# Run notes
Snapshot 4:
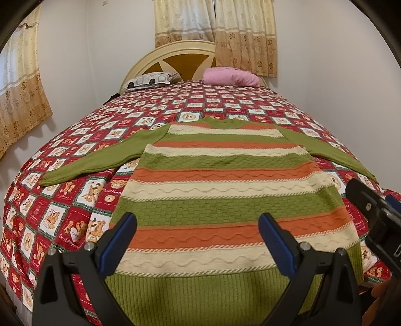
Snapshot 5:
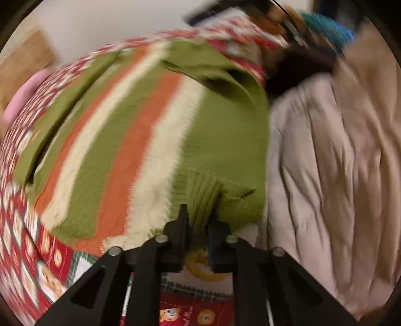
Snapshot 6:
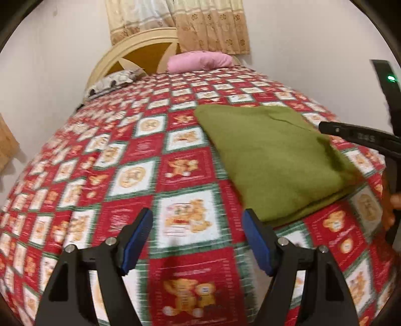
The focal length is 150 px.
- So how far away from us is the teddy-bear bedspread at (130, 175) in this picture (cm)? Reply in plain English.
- 25.9 centimetres or so.
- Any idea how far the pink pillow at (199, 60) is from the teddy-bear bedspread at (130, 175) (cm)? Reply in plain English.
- Roughly 112.2 centimetres.
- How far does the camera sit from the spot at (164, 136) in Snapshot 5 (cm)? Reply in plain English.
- About 15.6 centimetres.
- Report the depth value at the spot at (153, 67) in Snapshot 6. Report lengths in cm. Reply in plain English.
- Roughly 132.6 centimetres from the viewpoint.
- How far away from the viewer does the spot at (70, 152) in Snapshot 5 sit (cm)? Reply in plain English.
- Estimated at 15.0 centimetres.
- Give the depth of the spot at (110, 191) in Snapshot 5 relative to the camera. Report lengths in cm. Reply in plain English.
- Its depth is about 13.5 centimetres.
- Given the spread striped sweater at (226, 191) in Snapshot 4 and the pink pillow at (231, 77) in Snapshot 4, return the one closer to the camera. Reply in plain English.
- Going with the spread striped sweater.
